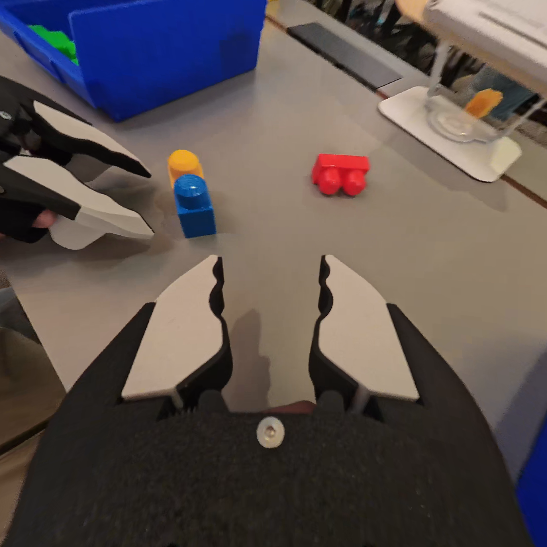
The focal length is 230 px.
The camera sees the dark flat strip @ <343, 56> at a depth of 47.5 centimeters.
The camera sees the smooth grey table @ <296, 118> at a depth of 35.7 centimeters.
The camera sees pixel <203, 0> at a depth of 26.8 centimeters.
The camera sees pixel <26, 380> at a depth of 23.9 centimeters.
